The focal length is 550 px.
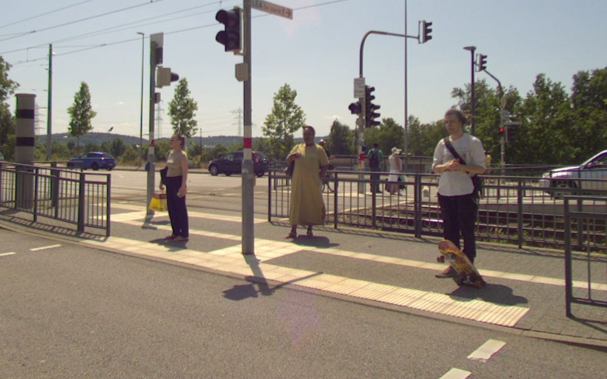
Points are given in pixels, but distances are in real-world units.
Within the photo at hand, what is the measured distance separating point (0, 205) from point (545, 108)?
55439mm

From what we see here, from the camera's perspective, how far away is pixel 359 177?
926cm

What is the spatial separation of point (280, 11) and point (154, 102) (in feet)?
14.0

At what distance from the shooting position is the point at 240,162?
7323 mm

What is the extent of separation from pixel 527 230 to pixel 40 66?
57229 millimetres

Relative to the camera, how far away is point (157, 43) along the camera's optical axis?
431 inches

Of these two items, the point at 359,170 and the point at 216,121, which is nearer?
the point at 216,121

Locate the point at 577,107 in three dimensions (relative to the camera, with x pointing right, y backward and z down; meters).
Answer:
(26.50, -57.59, -7.92)

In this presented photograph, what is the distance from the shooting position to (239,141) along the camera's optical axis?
7215mm

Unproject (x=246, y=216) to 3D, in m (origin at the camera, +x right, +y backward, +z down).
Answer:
(-1.11, -10.71, 0.50)

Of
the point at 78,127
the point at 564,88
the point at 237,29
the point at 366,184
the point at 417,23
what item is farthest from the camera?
the point at 564,88

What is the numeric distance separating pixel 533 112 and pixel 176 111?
3885 centimetres

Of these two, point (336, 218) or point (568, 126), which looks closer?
point (336, 218)

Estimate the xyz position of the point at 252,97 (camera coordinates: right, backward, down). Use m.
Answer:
(-0.68, -7.20, -1.18)

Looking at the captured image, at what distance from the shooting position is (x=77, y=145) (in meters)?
53.9

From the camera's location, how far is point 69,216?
10.0 m

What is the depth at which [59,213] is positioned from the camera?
10.6m

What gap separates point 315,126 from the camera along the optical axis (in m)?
8.65

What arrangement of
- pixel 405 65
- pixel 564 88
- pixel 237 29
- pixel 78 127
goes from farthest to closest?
pixel 564 88, pixel 78 127, pixel 405 65, pixel 237 29

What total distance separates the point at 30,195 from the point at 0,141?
2287 inches

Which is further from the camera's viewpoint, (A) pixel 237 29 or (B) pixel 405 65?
(B) pixel 405 65

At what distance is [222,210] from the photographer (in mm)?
12091

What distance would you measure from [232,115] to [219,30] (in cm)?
111
